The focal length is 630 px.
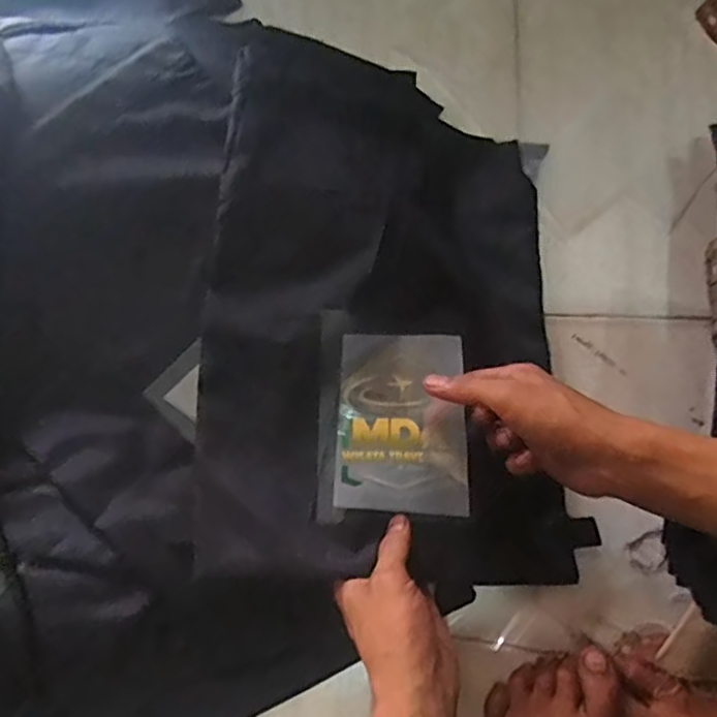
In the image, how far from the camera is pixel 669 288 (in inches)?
22.29

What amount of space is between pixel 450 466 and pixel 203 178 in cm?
28.3

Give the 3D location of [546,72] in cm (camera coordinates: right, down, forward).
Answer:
(18.3, -27.9, 61.6)

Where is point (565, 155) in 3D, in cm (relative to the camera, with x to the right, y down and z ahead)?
(19.4, -19.0, 59.0)

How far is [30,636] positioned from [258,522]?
0.176 metres

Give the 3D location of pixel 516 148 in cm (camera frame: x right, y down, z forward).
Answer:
(14.7, -19.6, 58.8)

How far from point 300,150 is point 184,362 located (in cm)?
18.7

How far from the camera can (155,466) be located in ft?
1.480

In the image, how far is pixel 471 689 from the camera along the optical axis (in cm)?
48.9

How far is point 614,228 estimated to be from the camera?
1.894 feet

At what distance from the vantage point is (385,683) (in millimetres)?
377

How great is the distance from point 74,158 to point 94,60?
94 millimetres

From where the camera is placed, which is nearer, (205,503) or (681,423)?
(205,503)

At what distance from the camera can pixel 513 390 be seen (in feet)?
1.319

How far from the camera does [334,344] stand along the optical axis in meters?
0.471

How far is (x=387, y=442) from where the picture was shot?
46.7 centimetres

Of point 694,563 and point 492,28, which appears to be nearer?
point 694,563

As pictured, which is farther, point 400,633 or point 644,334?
point 644,334

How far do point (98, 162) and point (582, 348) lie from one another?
41.8 cm

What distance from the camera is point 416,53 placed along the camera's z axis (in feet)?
2.051

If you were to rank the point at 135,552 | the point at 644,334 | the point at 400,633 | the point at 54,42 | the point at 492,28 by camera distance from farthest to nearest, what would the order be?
the point at 492,28
the point at 644,334
the point at 54,42
the point at 135,552
the point at 400,633

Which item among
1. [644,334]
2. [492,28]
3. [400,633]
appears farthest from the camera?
[492,28]

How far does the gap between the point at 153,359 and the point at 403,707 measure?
0.287m
